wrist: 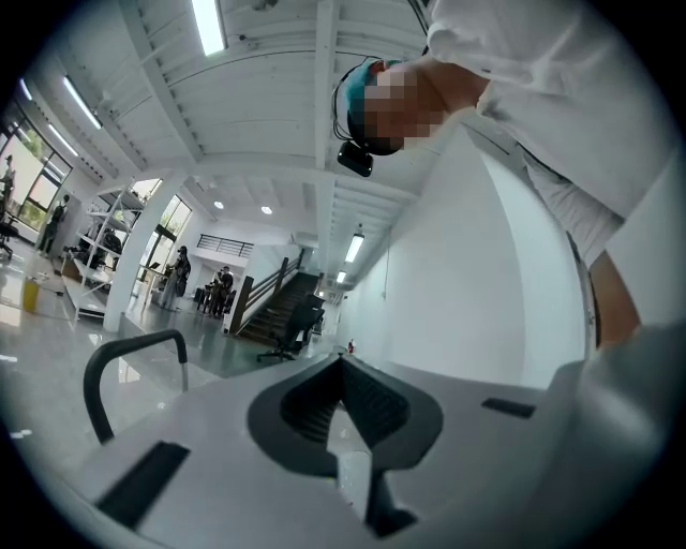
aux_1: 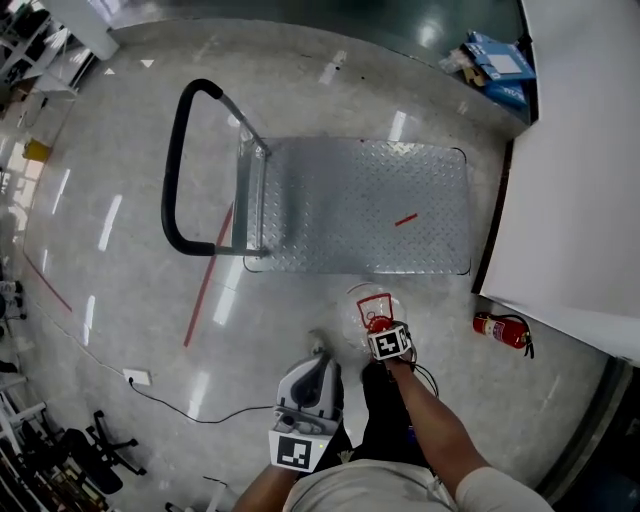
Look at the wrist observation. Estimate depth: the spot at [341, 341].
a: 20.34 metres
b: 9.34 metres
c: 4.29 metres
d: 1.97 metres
c: 4.29 metres
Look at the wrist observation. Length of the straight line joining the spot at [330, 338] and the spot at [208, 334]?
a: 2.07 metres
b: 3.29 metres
b: 3.29 metres
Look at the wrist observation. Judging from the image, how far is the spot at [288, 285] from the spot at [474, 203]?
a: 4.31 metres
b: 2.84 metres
a: 4.31 metres
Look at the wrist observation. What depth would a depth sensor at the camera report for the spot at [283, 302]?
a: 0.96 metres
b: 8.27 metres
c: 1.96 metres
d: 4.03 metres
d: 4.03 metres
